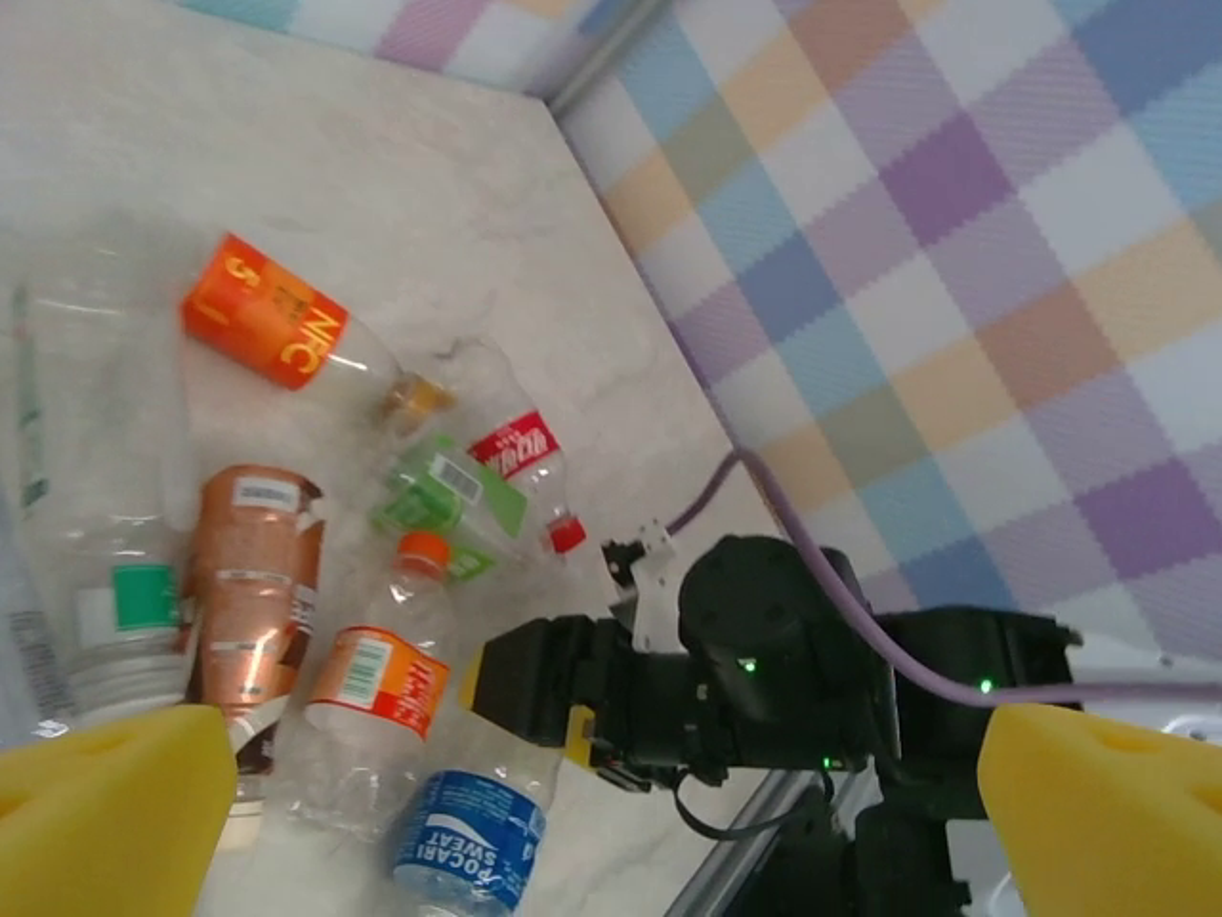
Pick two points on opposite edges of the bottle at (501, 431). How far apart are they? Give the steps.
True span ≈ 15.7 cm
Opposite edges: (451, 347), (572, 549)
Span in the image = √((572 − 451)² + (549 − 347)²) = 235 px
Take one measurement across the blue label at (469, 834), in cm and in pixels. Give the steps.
True span ≈ 6.5 cm
Opposite edges: (408, 817), (535, 853)
Span in the image = √((535 − 408)² + (853 − 817)²) = 132 px
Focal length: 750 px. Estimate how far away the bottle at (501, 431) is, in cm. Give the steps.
Distance from the camera = focal length × true span ÷ span in the image = 750 × 15.7 ÷ 235 = 50.1 cm
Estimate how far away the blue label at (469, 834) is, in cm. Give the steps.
Distance from the camera = focal length × true span ÷ span in the image = 750 × 6.5 ÷ 132 = 36.9 cm
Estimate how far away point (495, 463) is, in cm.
48.9
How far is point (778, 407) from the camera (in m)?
0.815
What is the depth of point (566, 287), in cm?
71.4
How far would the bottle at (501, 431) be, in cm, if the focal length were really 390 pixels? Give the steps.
Distance from the camera = focal length × true span ÷ span in the image = 390 × 15.7 ÷ 235 = 26.1 cm
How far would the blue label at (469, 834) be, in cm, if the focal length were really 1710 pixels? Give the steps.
Distance from the camera = focal length × true span ÷ span in the image = 1710 × 6.5 ÷ 132 = 84.2 cm
